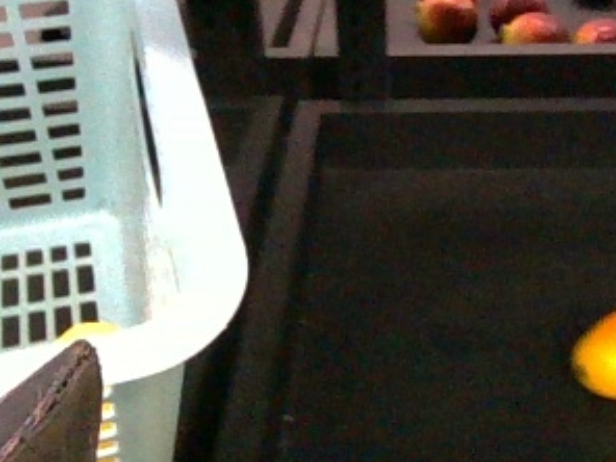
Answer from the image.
Query: Work out whether the point at (309, 390) or the point at (296, 127) is the more distant one.
Result: The farther one is the point at (296, 127).
Query: In three-dimensional space, how far apart are the point at (596, 417) and the point at (42, 84)?
Result: Best guess: 44cm.
Query: Please give distance of the point at (309, 390) from the point at (481, 344).
Result: It comes to 16cm.
